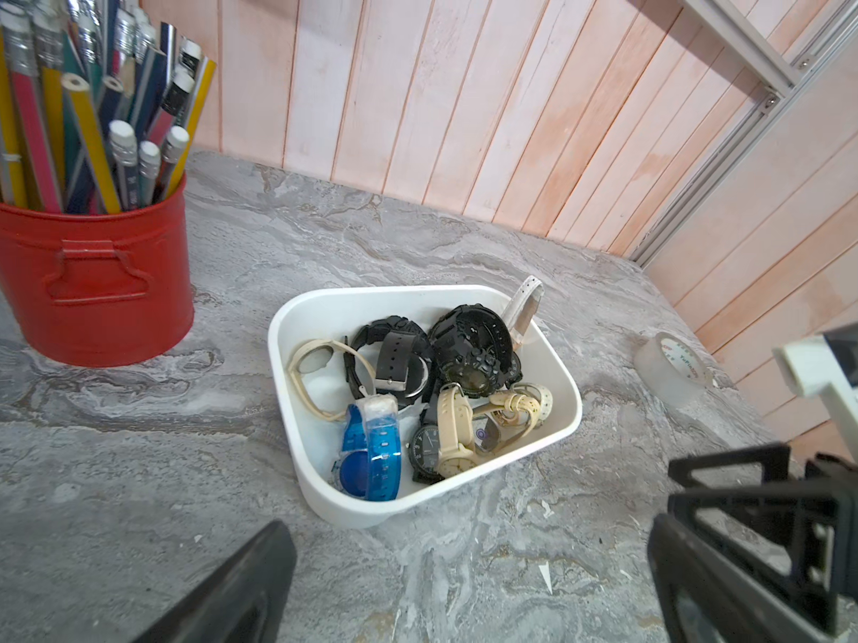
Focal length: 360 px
- In a straight line, how far is the storage box at column 355, row 505 from the fingertips? In centimetres, please.
- 11.6 cm
- Left/right offset of the blue-strapped watch at column 369, row 448 with respect to the end effector? In centimetres, please.
- left 5.7 cm
- Operator check: the red pencil cup at column 88, row 277 left or right of TCP?
- left
- Would a 9.2 cm advance of the TCP along its approach vector fall short of the red pencil cup at column 88, row 277?
- yes
- What is the depth gap between the gripper fingertips and the blue-strapped watch at column 369, row 448, along the approach direction only? In centimetres, please.
- 9.1 cm
